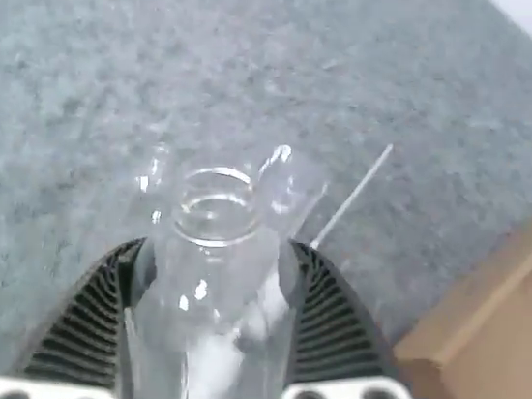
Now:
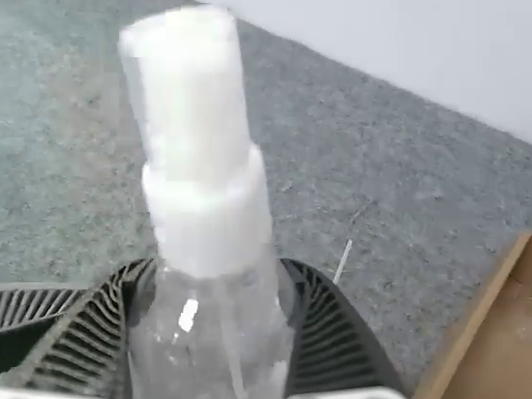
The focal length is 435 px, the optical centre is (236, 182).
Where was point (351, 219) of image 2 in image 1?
[392, 124]
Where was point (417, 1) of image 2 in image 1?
out of view
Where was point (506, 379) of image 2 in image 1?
[509, 339]
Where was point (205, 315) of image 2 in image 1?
moved
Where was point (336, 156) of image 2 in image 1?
[394, 48]
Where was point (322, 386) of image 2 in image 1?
on the gripper
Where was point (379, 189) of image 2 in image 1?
[432, 101]
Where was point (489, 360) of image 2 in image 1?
[498, 316]
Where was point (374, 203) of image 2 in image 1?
[422, 115]
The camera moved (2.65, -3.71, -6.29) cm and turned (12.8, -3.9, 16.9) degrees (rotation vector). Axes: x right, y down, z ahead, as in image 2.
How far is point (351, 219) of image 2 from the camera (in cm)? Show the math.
Match in image 1: (392, 124)
Lens distortion: small
Without the rotation = (392, 124) rotated by (-12.8, 3.9, -16.9) degrees = (413, 172)
Disparity in x = 413 - 351 = 62 px
Pixels from centre = 413 - 236 = 177 px
Depth = (focal length · move right - pixels from centre · move ahead) / disparity = (435 · 2.65 - 177 · (-6.29)) / 62 = (1152.75 - (-1113.33)) / 62 = 2266.08 / 62 = 36.5 cm
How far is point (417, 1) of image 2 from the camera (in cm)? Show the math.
Match in image 1: out of view, so can't triangulate
Depth by eye ≈ 40.6 cm
